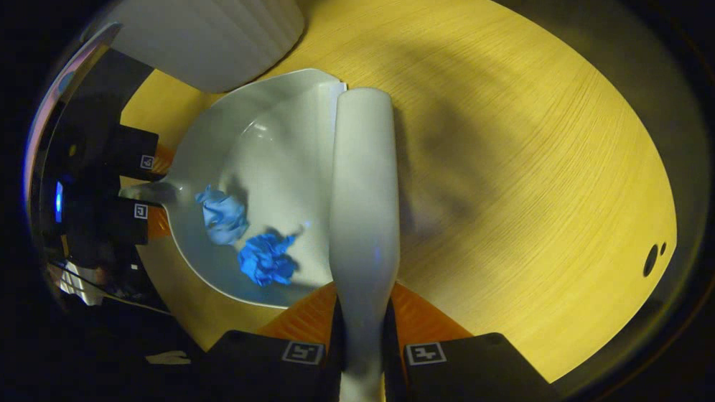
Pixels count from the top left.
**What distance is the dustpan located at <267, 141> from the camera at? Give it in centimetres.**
15.3 cm.

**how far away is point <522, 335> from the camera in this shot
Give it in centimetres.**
14.7 cm.

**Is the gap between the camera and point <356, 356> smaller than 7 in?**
Yes.

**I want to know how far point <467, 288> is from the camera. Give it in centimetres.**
15.8 cm.

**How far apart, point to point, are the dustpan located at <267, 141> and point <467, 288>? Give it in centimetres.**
20.2 cm.

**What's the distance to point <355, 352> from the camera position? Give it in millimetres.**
83 mm.

